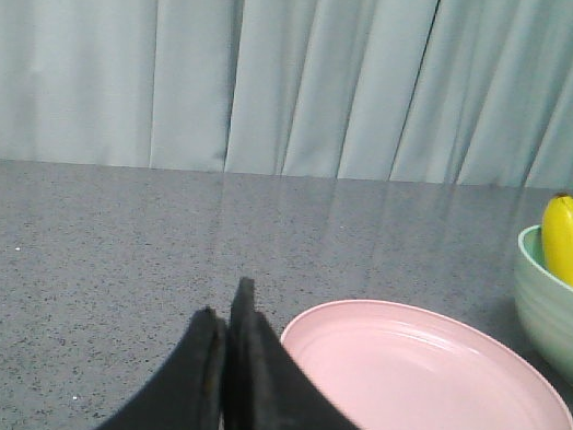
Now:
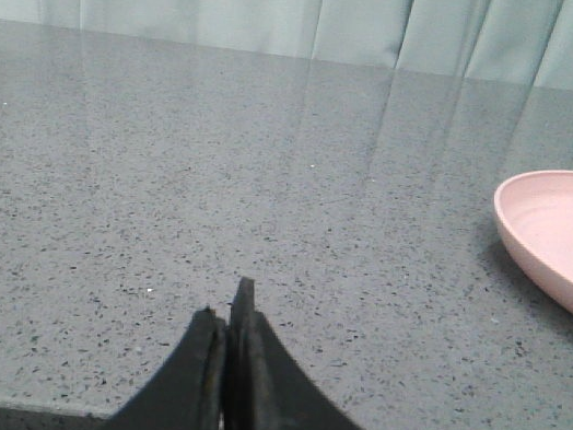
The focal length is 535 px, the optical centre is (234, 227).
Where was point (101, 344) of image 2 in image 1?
out of view
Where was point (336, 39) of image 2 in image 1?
[169, 150]
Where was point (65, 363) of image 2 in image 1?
out of view
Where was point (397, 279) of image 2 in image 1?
out of view
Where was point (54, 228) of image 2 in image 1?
out of view
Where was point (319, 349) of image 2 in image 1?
out of view
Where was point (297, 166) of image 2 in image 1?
[128, 316]
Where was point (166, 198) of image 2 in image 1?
[1, 381]
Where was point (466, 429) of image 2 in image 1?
out of view
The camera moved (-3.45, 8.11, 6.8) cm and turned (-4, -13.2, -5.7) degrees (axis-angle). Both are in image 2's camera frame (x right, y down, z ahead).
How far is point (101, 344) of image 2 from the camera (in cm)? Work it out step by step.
In image 1: out of view, so can't triangulate
Estimated depth ≈ 20.6 cm
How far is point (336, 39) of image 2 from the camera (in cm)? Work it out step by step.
In image 1: (169, 150)
Lens distortion: small
Corrected for the turn = (169, 150) rotated by (4, 13.2, 5.7) degrees = (303, 111)
Parallax in y = 111 − 39 = 72 px
Pixels from centre = 111 − 227 = -116 px
Depth = (focal length × move down − pixels from centre × move ahead) / parallax = (535 × 8.11 − (-116) × 6.8) / 72 = (4338.85 − (-788.8)) / 72 = 5127.65 / 72 = 71.2 cm
